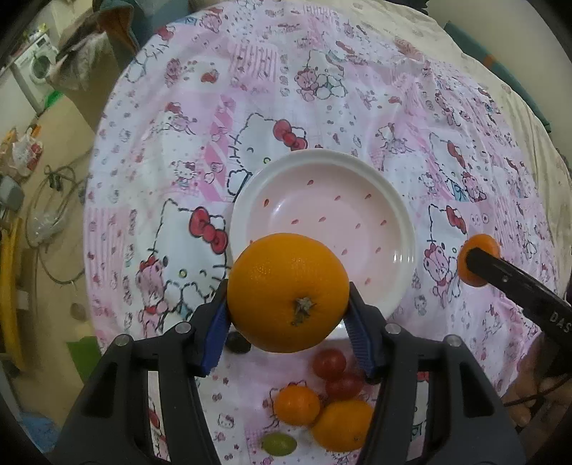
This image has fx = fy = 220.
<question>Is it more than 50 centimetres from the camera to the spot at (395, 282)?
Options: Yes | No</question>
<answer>No</answer>
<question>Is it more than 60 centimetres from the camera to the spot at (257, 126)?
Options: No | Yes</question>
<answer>No</answer>
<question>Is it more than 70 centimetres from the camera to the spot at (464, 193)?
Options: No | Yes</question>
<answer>No</answer>
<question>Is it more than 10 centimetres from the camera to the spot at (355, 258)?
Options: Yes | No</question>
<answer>Yes</answer>
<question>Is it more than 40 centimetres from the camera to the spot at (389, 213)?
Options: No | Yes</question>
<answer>No</answer>
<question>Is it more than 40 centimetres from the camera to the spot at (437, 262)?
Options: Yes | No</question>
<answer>No</answer>
